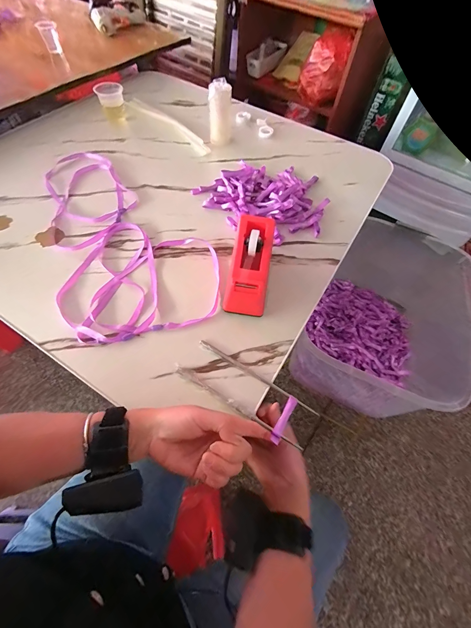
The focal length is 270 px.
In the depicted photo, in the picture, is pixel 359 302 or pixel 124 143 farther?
pixel 359 302

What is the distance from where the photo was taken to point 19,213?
0.506m

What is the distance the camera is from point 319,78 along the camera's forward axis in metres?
1.333

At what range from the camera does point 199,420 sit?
288 millimetres

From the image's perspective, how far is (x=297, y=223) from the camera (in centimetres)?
52.6

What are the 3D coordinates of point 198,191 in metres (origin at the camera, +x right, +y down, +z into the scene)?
(-0.075, -0.251, 0.561)

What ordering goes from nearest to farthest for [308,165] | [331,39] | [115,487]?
1. [115,487]
2. [308,165]
3. [331,39]

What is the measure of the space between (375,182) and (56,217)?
2.185 ft

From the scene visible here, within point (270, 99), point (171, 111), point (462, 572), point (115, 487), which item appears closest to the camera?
point (115, 487)

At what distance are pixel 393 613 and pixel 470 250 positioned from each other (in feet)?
5.688

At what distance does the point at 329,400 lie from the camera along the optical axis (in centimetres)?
104.1

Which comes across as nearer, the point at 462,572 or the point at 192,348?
the point at 192,348

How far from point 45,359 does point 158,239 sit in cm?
95.8

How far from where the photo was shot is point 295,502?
335 millimetres

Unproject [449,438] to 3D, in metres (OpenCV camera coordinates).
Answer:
(0.774, 0.449, 0.990)

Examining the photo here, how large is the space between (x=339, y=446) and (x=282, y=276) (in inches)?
31.87

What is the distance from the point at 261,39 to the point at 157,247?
5.533ft

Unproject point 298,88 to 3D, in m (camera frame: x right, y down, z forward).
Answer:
(0.327, -1.173, 1.422)

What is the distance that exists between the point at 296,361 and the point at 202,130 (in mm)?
701

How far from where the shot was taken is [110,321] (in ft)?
1.321

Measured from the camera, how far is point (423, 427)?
3.299ft

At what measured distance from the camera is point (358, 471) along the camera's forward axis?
37.97 inches

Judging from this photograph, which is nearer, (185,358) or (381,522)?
(185,358)
